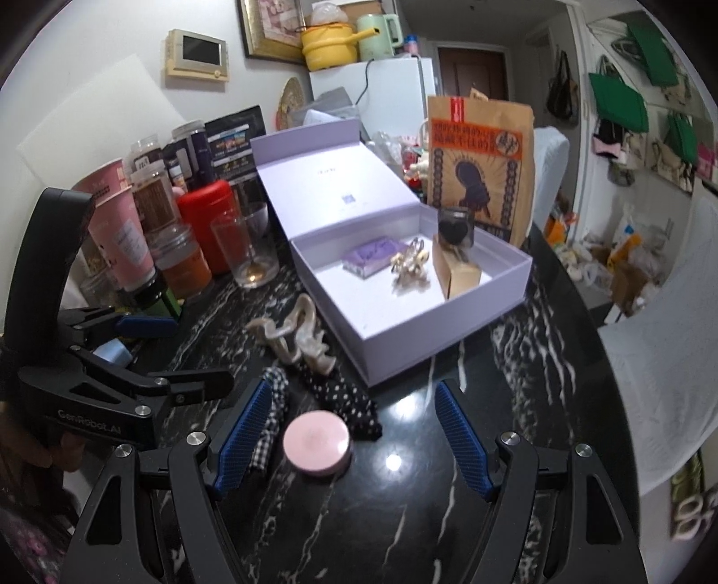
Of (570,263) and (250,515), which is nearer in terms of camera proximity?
(250,515)

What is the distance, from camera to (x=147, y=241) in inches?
12.81

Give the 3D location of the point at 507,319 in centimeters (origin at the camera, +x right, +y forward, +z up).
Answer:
(17.4, 27.9, -1.4)

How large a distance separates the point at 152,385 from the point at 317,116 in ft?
2.38

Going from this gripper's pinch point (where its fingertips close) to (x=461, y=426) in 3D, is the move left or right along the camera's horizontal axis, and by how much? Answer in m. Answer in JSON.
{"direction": "right", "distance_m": 0.039}

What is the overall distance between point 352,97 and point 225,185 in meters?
0.84

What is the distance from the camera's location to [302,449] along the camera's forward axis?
0.18 meters

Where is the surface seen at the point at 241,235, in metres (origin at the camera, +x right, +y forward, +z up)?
(-0.148, 0.336, 0.095)

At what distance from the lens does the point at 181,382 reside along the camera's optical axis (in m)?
0.12

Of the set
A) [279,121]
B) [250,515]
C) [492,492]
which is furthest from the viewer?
[279,121]

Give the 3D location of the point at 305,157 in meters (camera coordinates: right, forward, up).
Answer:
(-0.092, 0.470, 0.287)

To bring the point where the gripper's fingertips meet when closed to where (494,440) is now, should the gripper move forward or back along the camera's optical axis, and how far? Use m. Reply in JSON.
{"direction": "back", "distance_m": 0.052}

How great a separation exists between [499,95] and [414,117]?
310.2 centimetres

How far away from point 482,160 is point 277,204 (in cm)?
31.3

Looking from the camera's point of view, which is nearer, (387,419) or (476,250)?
(387,419)

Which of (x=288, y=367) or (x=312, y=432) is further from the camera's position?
(x=288, y=367)

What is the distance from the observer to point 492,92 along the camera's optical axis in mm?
2496

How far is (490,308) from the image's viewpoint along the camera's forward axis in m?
0.27

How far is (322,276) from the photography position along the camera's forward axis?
0.39 m

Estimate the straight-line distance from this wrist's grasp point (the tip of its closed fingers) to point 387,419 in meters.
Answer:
0.10

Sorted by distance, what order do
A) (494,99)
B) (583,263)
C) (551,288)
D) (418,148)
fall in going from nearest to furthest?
(551,288) < (418,148) < (583,263) < (494,99)

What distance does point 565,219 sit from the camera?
1.49 meters

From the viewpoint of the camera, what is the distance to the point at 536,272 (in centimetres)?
33.8

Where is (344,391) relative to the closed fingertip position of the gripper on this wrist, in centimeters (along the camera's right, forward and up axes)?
(-0.8, 8.4, -3.1)

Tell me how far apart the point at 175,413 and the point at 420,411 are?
0.808ft

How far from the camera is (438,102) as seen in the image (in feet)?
0.98

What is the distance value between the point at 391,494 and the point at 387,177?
460 mm
